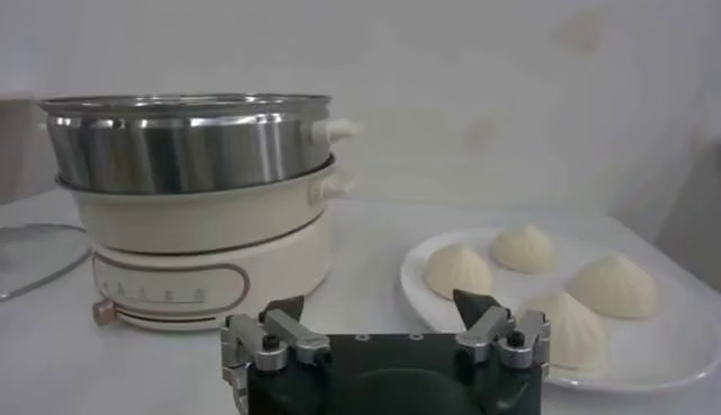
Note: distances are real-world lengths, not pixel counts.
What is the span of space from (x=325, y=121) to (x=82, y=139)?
21.3cm

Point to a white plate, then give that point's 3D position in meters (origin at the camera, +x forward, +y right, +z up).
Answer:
[676,350], at (0.337, 0.287, -0.124)

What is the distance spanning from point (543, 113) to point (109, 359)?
73.4 centimetres

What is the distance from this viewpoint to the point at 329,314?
41.1cm

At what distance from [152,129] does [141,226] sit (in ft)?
0.288

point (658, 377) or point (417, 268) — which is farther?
point (417, 268)

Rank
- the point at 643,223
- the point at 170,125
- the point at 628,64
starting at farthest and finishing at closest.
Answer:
the point at 643,223 → the point at 628,64 → the point at 170,125

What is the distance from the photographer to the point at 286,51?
73.7 cm

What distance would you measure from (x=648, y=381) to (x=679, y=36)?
606 mm

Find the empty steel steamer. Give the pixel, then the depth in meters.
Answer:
(186, 140), 0.300 meters

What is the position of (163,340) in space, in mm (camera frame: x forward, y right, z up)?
(366, -198, -125)

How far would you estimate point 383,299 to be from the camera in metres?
0.442

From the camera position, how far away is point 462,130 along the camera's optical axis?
0.712 metres

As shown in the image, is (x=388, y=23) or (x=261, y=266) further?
(x=388, y=23)

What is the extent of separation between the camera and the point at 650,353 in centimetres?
34.1

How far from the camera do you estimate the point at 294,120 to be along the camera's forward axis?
1.170 feet

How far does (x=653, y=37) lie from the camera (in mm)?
616

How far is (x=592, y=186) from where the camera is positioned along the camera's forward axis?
703 mm

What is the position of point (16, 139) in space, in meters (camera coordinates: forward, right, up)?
(0.872, -0.823, 0.178)
